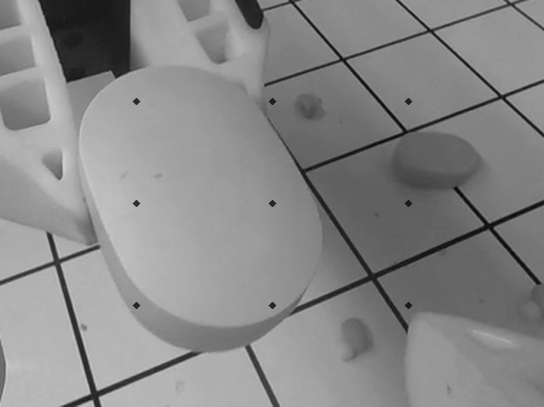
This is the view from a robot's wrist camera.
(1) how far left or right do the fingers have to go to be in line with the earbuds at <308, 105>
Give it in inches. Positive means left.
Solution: -3.8
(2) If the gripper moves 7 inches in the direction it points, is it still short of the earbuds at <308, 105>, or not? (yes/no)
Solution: yes
